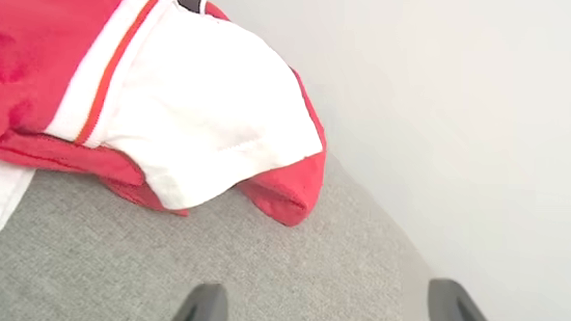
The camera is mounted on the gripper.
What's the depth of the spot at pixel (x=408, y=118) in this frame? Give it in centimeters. 64.0cm.
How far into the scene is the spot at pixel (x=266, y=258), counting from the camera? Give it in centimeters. 28.0cm.
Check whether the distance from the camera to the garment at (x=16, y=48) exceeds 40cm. No.
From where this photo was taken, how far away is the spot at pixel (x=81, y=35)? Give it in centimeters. 23.8cm.
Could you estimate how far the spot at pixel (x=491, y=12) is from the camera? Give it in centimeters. 56.1cm.
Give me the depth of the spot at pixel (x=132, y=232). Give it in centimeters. 23.3cm.
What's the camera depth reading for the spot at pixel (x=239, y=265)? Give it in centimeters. 26.3cm.
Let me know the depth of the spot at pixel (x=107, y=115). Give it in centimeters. 21.9cm.
